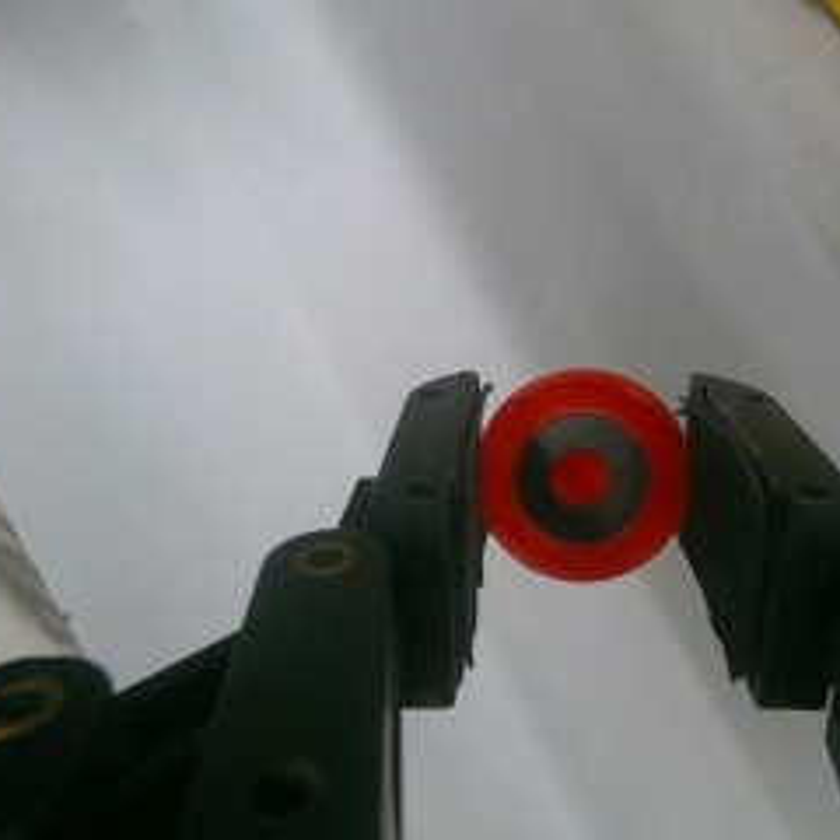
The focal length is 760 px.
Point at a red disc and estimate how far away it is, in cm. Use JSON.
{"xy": [593, 393], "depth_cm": 8.9}
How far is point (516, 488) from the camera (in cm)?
9.1
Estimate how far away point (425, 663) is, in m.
0.077
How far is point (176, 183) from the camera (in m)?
0.249
